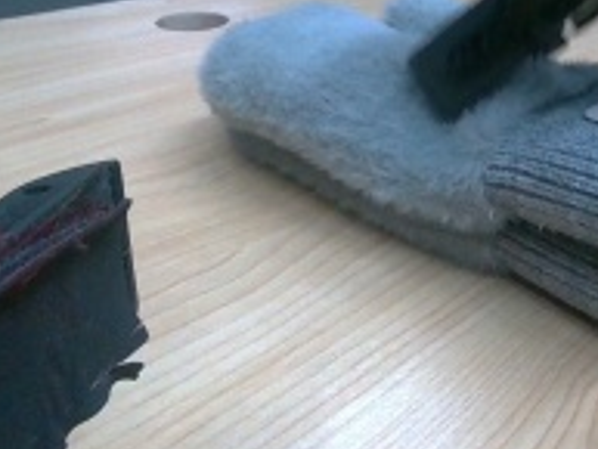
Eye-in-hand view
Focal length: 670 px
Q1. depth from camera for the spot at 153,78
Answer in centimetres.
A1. 38.1

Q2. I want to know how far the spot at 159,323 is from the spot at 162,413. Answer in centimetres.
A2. 3.5

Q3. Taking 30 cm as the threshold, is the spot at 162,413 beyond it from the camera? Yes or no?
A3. No

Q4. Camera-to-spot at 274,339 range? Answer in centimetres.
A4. 19.9

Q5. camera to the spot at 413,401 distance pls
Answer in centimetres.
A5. 17.5

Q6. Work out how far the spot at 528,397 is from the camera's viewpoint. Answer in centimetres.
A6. 17.3

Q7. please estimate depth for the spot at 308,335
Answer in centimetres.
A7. 19.9

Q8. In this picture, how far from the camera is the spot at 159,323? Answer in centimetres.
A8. 20.7

